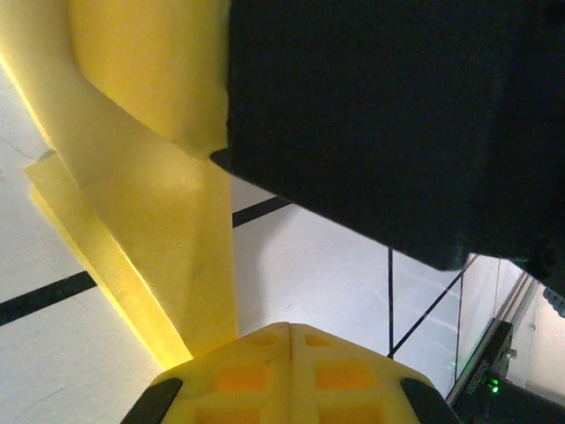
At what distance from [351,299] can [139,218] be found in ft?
0.319

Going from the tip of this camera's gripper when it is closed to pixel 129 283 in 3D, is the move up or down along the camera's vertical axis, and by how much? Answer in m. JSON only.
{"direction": "up", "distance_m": 0.020}

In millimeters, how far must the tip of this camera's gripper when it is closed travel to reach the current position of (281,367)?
26

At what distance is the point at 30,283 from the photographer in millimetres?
62

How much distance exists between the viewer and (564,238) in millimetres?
50

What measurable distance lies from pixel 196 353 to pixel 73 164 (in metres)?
0.049

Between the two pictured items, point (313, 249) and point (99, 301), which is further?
point (313, 249)

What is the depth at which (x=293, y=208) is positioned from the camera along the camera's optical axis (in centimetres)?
10.8

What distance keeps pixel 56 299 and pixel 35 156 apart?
2.6 cm

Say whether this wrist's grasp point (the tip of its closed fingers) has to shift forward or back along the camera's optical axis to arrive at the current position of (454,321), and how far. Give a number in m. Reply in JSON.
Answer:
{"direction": "forward", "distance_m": 0.153}

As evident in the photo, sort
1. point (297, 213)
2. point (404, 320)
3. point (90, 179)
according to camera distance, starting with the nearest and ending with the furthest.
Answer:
point (90, 179) → point (297, 213) → point (404, 320)

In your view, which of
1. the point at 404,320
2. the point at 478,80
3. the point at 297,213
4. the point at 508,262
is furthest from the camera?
the point at 508,262

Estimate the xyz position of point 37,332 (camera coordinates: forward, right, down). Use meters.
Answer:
(0.064, -0.045, 0.022)

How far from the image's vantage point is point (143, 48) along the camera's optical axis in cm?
4.3

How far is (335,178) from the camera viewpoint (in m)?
0.041

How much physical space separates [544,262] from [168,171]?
6.8 centimetres

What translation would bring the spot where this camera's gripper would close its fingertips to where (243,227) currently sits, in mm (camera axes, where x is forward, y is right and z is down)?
(1, -12, -31)

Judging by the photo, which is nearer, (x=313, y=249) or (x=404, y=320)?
(x=313, y=249)

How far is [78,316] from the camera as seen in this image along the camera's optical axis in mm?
68

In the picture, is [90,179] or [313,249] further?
[313,249]

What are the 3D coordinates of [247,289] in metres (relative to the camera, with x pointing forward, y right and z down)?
(0.099, -0.009, 0.021)

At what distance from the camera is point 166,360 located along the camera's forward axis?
0.079 m

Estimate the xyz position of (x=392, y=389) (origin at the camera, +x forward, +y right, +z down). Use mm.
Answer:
(61, 20, 31)

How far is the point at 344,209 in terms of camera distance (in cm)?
4.2

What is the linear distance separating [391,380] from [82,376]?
0.061 meters

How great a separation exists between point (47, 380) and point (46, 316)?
13 mm

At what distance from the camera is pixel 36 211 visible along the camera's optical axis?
0.061 meters
